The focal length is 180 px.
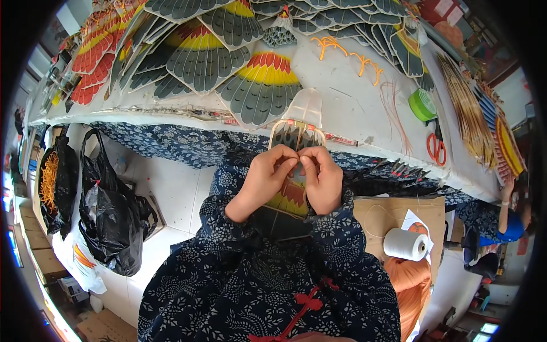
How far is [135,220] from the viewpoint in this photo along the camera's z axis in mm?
647

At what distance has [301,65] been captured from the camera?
0.398 metres

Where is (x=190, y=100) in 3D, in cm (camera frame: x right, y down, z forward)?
(-19.4, -17.2, 34.8)

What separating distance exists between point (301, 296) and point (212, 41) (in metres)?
0.574

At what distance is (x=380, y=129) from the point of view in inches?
14.80

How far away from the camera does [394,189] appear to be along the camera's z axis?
744mm

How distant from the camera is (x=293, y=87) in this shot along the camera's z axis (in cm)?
36.1

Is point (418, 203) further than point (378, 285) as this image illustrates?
Yes

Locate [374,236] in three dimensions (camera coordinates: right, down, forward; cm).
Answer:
(37.3, 23.1, 55.5)

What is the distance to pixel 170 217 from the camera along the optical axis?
108.6 centimetres

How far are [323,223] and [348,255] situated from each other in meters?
0.094

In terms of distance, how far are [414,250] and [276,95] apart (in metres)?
0.613

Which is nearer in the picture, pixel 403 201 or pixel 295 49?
pixel 295 49

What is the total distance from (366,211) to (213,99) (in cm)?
59.8

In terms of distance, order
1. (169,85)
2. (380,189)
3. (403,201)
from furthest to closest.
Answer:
1. (380,189)
2. (403,201)
3. (169,85)

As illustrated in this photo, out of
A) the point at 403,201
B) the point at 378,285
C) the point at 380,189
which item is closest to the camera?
the point at 378,285

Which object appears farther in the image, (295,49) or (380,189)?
(380,189)

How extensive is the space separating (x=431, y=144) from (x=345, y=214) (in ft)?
1.467

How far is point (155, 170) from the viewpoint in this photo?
1148 mm

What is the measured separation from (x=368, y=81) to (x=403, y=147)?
217 millimetres

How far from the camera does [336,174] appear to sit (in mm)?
264

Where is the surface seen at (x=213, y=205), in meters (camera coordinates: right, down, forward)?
(-0.117, 0.059, 0.322)

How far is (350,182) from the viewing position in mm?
815
